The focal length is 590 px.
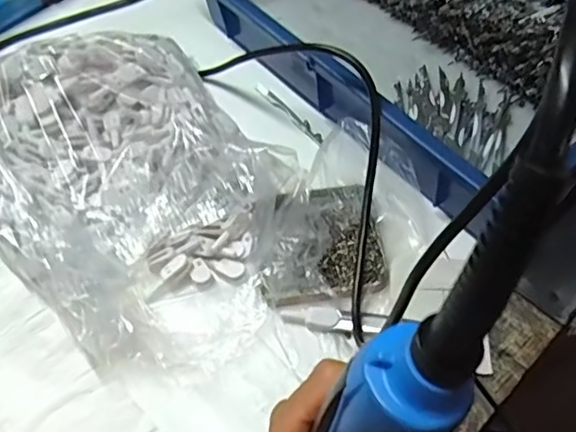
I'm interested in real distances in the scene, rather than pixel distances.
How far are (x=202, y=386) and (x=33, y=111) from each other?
26.0 centimetres

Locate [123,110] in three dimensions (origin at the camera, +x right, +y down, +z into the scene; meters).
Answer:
(-0.136, -0.089, 0.515)

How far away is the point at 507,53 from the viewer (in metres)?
0.529

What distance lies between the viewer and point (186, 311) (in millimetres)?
441

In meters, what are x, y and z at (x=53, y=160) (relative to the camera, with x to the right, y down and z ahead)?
(-0.183, -0.044, 0.494)

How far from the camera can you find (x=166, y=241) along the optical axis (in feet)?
1.527

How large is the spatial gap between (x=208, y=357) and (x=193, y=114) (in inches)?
7.79

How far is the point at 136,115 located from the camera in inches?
20.35

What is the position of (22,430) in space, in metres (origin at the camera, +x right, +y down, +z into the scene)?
(-0.166, 0.136, 0.403)

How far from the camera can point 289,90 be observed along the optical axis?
57.9cm

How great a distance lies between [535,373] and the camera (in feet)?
3.455

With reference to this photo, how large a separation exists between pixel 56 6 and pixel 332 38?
31.7 cm

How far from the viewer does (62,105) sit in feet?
1.640

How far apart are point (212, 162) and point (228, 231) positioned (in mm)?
61

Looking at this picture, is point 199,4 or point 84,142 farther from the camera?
point 199,4

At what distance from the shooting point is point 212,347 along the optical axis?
0.424 m

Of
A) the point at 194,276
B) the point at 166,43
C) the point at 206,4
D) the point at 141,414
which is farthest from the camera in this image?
the point at 206,4

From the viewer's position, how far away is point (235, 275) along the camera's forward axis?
1.487 ft

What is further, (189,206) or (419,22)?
(419,22)

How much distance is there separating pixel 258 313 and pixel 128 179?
151mm

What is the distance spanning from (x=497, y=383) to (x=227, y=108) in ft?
1.178

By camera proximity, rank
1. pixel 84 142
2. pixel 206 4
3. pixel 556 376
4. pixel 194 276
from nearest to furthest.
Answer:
pixel 194 276
pixel 84 142
pixel 206 4
pixel 556 376

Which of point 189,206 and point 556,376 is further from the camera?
point 556,376
